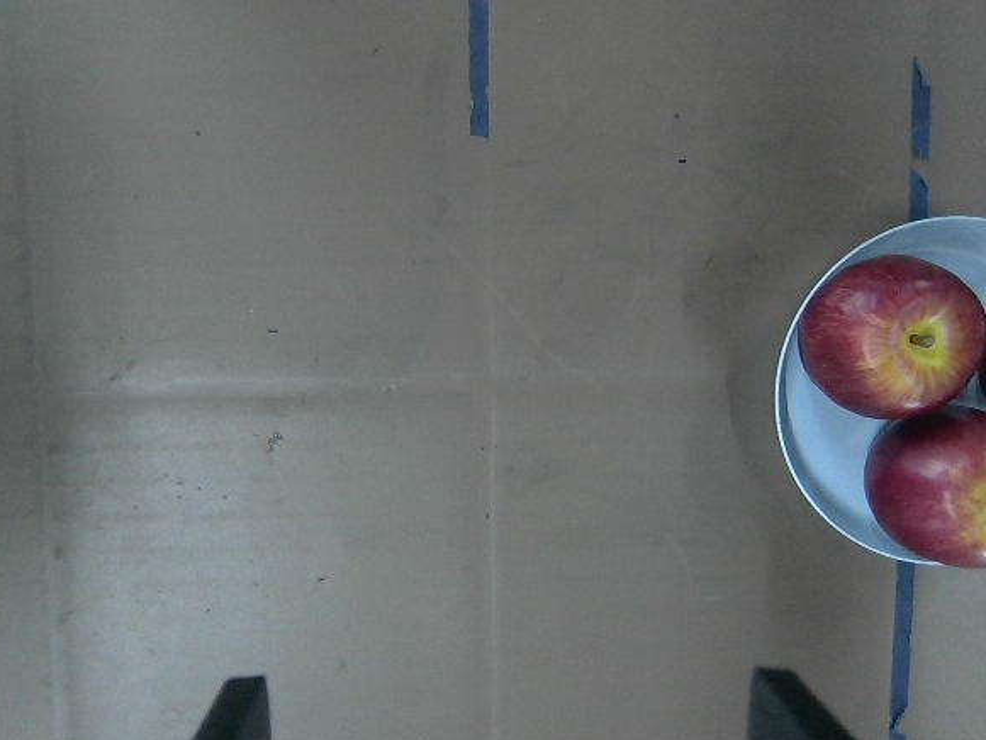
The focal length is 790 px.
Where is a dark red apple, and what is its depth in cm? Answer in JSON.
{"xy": [893, 330], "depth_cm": 35.9}
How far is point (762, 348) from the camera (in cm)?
43.2
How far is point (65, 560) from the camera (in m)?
0.448
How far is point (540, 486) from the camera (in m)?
0.441
